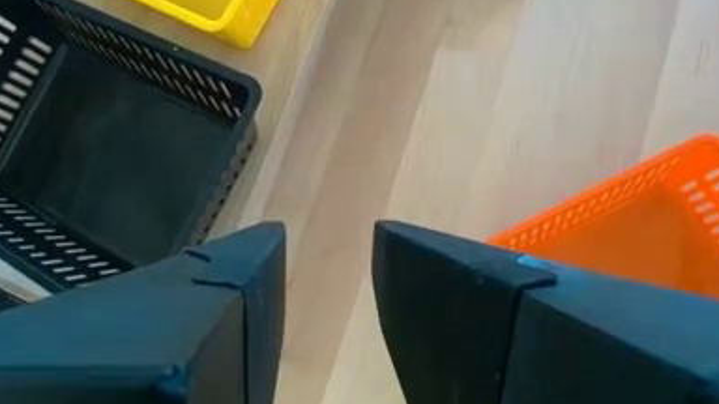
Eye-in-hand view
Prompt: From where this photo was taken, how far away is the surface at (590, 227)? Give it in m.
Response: ~0.401 metres.

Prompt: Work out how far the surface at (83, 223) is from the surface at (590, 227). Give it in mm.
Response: ~301 millimetres.

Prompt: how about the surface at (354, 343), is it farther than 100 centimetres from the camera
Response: No.

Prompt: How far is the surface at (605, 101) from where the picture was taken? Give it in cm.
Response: ~41.5 centimetres.

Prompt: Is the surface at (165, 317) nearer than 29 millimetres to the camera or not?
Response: No.

